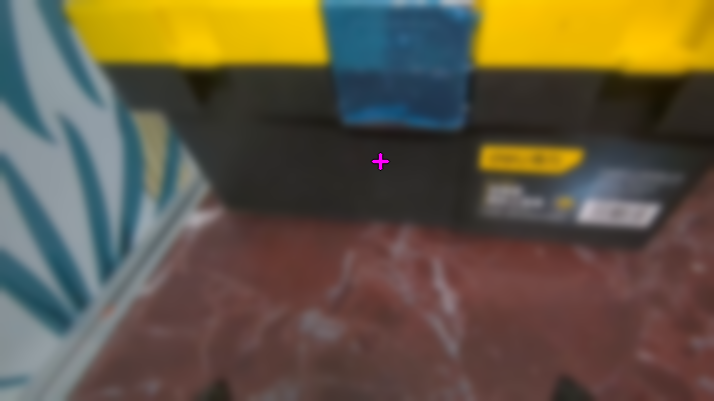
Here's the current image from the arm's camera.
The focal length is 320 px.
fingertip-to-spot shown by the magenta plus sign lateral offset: 0.6 cm left
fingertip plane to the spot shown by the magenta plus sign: 13.2 cm
